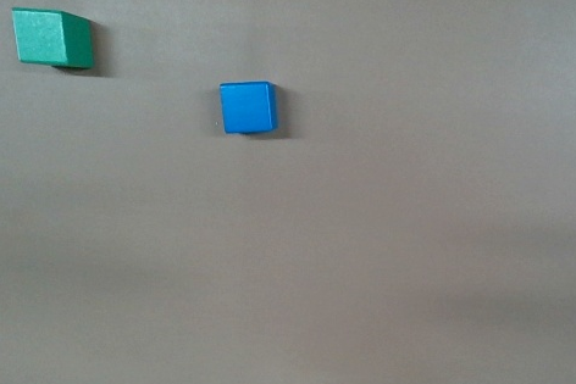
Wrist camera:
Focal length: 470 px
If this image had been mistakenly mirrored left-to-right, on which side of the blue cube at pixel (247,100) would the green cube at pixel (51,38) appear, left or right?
Right.
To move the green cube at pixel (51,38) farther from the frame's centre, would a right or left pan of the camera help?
Right.
